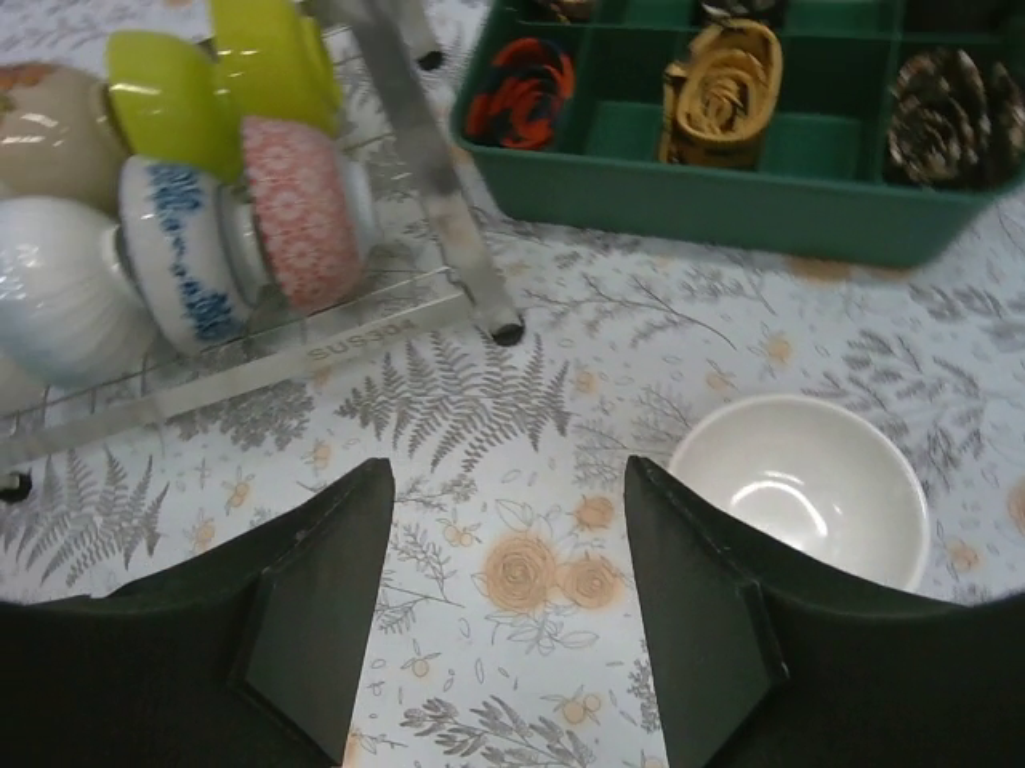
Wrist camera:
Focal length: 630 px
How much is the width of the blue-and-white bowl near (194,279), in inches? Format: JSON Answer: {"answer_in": 2.3}
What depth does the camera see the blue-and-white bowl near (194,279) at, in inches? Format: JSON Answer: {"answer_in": 13.3}
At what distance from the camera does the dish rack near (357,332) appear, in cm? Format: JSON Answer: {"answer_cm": 35.4}
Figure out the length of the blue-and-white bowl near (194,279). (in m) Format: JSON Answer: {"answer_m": 0.104}
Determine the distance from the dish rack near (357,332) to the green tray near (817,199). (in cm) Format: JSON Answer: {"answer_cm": 25.6}
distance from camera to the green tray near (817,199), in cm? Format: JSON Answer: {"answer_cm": 32.5}
